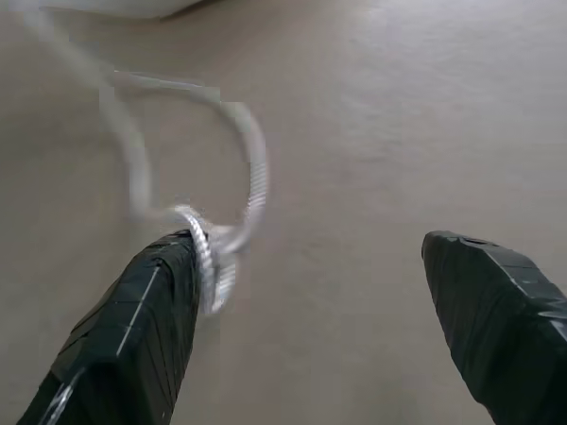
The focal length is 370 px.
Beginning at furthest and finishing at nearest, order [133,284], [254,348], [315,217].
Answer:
[315,217] → [254,348] → [133,284]

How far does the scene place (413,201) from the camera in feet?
0.45

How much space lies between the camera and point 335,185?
0.14 m

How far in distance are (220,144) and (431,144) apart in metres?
0.09

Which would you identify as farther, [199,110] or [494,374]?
[199,110]

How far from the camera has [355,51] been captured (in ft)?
0.59

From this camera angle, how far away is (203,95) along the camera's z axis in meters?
0.18

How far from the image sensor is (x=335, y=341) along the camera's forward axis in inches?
4.02

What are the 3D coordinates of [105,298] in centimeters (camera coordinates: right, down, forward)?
(-3.2, 1.5, 6.6)

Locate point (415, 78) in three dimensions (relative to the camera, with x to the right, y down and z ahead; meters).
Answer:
(0.059, -0.060, 0.168)

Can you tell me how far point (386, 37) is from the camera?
0.18 metres

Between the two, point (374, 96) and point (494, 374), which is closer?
point (494, 374)

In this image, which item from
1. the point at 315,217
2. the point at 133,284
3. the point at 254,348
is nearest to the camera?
the point at 133,284

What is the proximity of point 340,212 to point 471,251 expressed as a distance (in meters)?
0.07

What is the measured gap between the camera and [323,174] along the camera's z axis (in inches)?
5.83

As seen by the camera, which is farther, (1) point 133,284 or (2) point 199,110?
(2) point 199,110

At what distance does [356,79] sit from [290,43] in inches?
1.66

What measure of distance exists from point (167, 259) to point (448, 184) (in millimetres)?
109

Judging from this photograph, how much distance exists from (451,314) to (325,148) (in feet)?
0.28

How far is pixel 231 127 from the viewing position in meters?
0.17

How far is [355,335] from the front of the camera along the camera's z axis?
102 mm

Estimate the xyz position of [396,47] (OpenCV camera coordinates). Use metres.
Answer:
(0.054, -0.079, 0.179)

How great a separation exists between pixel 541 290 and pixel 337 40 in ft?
0.52
